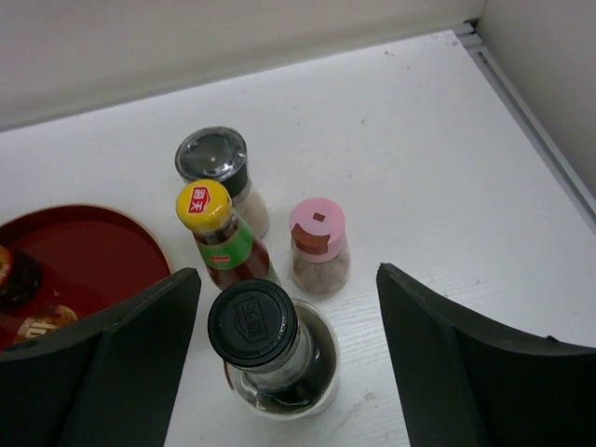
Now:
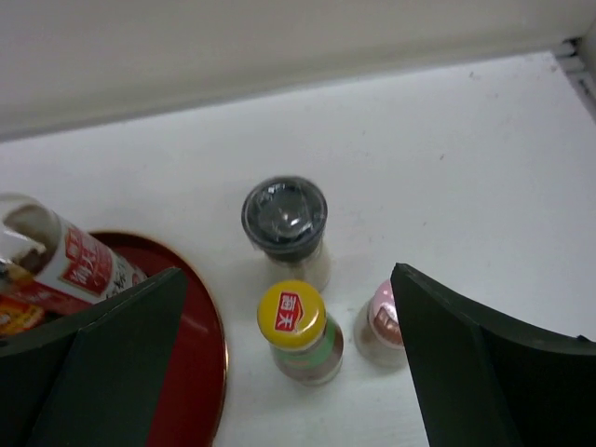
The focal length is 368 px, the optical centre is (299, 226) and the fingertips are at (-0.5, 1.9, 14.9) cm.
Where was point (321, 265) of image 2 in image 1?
[257, 212]
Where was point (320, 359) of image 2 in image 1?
[241, 258]
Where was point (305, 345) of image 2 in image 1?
[216, 225]
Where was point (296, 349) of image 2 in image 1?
[209, 230]
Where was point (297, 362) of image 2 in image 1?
[219, 258]
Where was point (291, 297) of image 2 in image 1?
[201, 190]
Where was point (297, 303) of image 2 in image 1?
[206, 193]
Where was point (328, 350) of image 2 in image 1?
[246, 251]
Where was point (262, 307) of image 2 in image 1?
[179, 199]
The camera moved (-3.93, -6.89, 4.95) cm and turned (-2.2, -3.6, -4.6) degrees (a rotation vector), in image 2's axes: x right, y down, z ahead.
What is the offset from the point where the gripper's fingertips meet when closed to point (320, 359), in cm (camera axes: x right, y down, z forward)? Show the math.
In image 1: (241, 258)
Lens distortion: small
Without the rotation = (241, 258) rotated by (2.2, 3.6, 4.6) degrees = (263, 240)
Shift in y = 240 - 359 = -119 px
Pixels from centre = 240 - 226 = 14 px
Depth = (focal length × move down - pixels from centre × move ahead) / shift = (368 × (-6.89) - 14 × 4.95) / (-119) = (-2535.52 - 69.3) / (-119) = -2604.82 / (-119) = 21.9 cm
Right of the camera = (x - centre x) × depth / focal length = (320 - 299) × 21.9 / 368 = 1.2 cm
Down from the camera = (y - centre y) × depth / focal length = (359 - 226) × 21.9 / 368 = 7.9 cm
Offset = (right, down, depth) - fingertips = (1.2, 7.9, 21.9) - (-0.5, 1.9, 14.9) = (1.7, 6.0, 7.0) cm
Between the fingers? no
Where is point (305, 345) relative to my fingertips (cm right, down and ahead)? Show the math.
In image 1: (216, 225)
Lens distortion: small
Without the rotation = (216, 225) rotated by (2.2, 3.6, 4.6) degrees = (241, 205)
Shift in y = 205 - 345 = -140 px
Pixels from centre = 205 - 226 = -21 px
Depth = (focal length × move down - pixels from centre × move ahead) / shift = (368 × (-6.89) - (-21) × 4.95) / (-140) = (-2535.52 - (-103.95)) / (-140) = -2431.57 / (-140) = 17.4 cm
Right of the camera = (x - centre x) × depth / focal length = (305 - 299) × 17.4 / 368 = 0.3 cm
Down from the camera = (y - centre y) × depth / focal length = (345 - 226) × 17.4 / 368 = 5.6 cm
Offset = (right, down, depth) - fingertips = (0.3, 5.6, 17.4) - (-0.5, 1.9, 14.9) = (0.8, 3.7, 2.5) cm
Between the fingers? no
